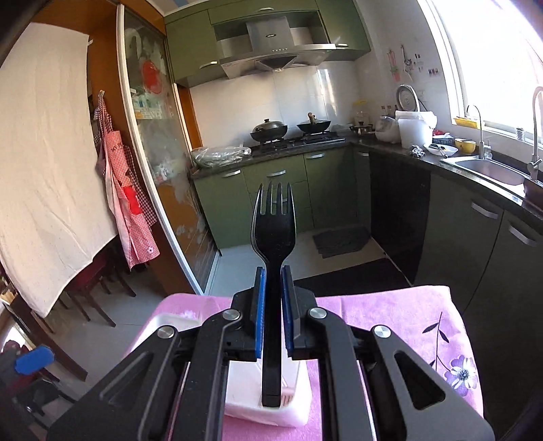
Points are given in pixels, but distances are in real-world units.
[INFO] d(pixel [285, 113], pixel [150, 268]): 1.77 meters.
[INFO] d(pixel [204, 289], pixel [301, 210]): 0.98 meters.
[INFO] further back: pixel [204, 289] or pixel [285, 113]: Pixel [285, 113].
[INFO] farther item, pixel [301, 210] vs pixel [146, 244]: Pixel [301, 210].
[INFO] range to pixel [156, 98]: 1.09 meters.
[INFO] farther of pixel [298, 172] and pixel [150, 268]: Pixel [298, 172].
